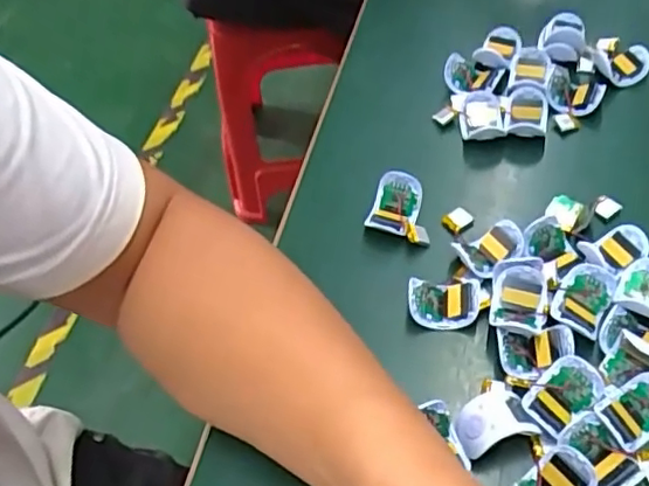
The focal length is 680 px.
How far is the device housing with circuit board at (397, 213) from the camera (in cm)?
44.4
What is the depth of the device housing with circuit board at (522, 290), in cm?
39.1
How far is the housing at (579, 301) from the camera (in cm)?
39.3
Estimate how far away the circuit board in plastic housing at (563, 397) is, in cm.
36.2
